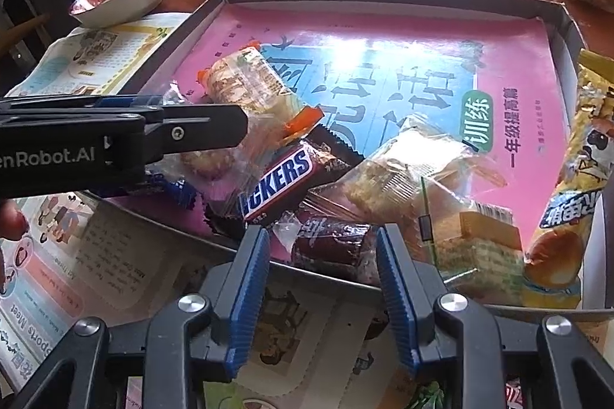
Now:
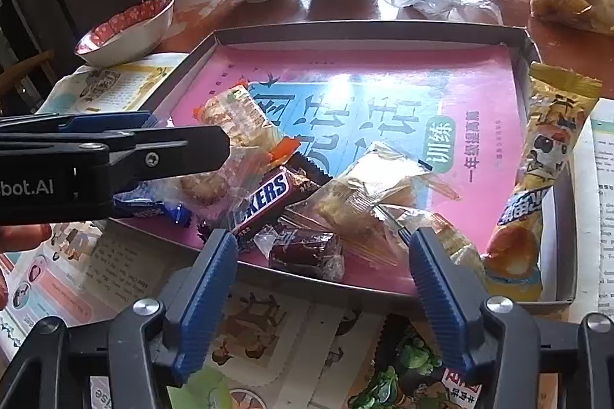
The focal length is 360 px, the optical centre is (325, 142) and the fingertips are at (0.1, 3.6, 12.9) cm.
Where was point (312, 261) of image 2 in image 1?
[346, 259]
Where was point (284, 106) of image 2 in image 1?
[301, 71]
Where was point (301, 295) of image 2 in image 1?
[325, 293]
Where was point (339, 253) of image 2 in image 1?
[374, 248]
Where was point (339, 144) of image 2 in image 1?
[365, 117]
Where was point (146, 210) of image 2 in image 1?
[144, 187]
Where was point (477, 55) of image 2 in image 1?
[512, 28]
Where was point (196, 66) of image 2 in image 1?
[200, 26]
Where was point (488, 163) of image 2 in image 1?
[530, 147]
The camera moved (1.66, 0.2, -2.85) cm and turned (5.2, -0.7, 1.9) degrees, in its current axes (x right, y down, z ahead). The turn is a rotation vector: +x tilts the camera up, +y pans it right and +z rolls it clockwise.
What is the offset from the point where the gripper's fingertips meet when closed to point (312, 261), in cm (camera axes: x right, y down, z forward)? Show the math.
Same point in image 1: (346, 259)
Lens distortion: small
With the camera's turn undone = (346, 259) rotated by (-5.2, 0.7, -1.9) degrees = (356, 296)
Parallax in x = 356 - 312 = 44 px
Pixels from centre = 356 - 325 = 31 px
Depth = (focal length · move right - pixels from centre · move ahead) / parallax = (360 · 1.66 - 31 · (-2.85)) / 44 = (597.6 - (-88.35)) / 44 = 685.95 / 44 = 15.6 cm
Right of the camera ≈ -0.6 cm
Down from the camera ≈ 5.4 cm
Offset = (right, down, depth) - fingertips = (-0.6, 5.4, 15.6) - (0.1, 3.6, 12.9) = (-0.7, 1.8, 2.7) cm
Between the fingers? no
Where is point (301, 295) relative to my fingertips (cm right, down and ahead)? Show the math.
Same point in image 1: (325, 293)
Lens distortion: small
With the camera's turn undone = (325, 293) rotated by (-5.2, 0.7, -1.9) degrees = (335, 333)
Parallax in y = 333 - 295 = 38 px
Pixels from centre = 333 - 142 = 191 px
Depth = (focal length · move down - pixels from centre · move ahead) / parallax = (360 · 0.2 - 191 · (-2.85)) / 38 = (72 - (-544.35)) / 38 = 616.35 / 38 = 16.2 cm
Right of the camera ≈ -1.2 cm
Down from the camera ≈ 7.4 cm
Offset = (right, down, depth) - fingertips = (-1.2, 7.4, 16.2) - (0.1, 3.6, 12.9) = (-1.3, 3.8, 3.3) cm
Between the fingers? no
